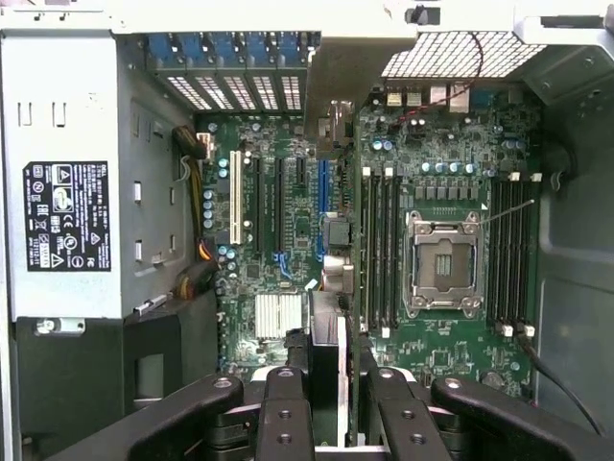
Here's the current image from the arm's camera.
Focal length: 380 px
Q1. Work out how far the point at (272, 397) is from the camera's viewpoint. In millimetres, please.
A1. about 93mm

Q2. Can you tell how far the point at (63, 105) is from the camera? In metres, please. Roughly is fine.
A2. about 0.22m

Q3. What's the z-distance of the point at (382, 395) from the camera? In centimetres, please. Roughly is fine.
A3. about 10cm

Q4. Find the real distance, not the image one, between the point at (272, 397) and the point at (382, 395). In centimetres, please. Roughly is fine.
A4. about 3cm

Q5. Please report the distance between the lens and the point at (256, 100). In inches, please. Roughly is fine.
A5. about 13in

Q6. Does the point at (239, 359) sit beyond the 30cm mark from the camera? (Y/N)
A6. Y

